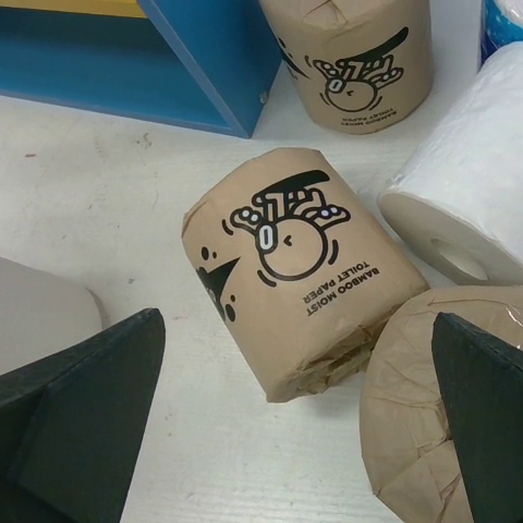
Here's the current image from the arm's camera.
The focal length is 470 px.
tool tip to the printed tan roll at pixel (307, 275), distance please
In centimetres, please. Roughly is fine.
roughly 8 centimetres
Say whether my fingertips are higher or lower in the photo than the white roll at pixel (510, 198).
lower
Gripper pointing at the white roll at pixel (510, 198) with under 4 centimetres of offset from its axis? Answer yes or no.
no
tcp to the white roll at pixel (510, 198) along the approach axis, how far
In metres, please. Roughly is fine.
roughly 0.07 metres
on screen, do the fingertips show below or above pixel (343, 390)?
above
